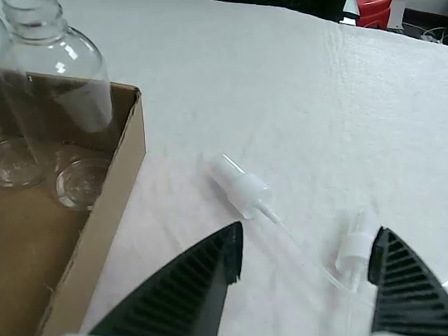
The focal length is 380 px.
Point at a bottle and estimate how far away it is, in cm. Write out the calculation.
Pixel: (52, 70)
Edge pixels: (15, 115), (106, 73)
Size in pixels = sqrt((106 - 15)^2 + (115 - 73)^2) = 100 px
Real size ≈ 4.2 cm
Depth = focal length * real size / size in pixels = 380 * 4.2 / 100 = 16.0 cm
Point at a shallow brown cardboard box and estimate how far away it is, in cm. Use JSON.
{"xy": [50, 248], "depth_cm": 19.5}
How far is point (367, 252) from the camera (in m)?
0.208
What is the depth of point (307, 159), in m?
0.262
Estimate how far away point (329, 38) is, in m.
0.361
